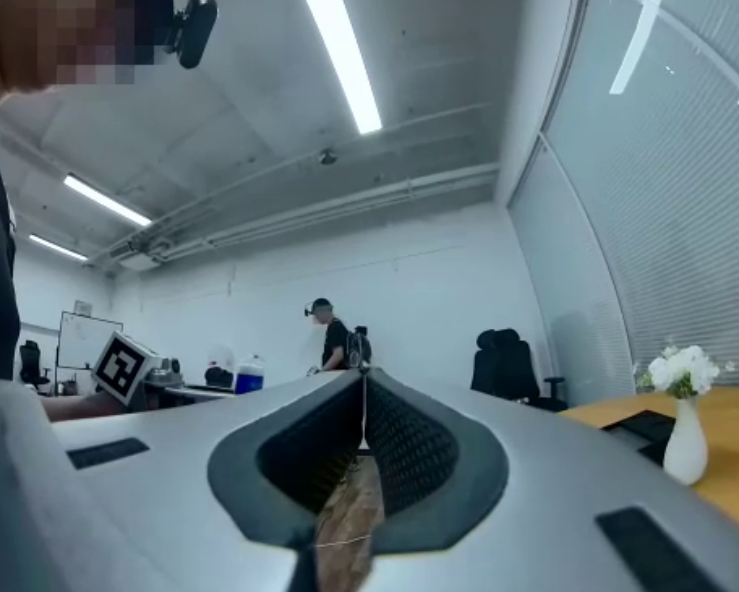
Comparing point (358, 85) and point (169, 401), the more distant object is point (358, 85).
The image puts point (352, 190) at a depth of 9.5ft.
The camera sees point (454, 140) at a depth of 8.7ft.
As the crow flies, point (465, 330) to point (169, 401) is 8.4ft.
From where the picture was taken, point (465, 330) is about 8.1ft away.
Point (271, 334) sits 9.9ft from the camera.
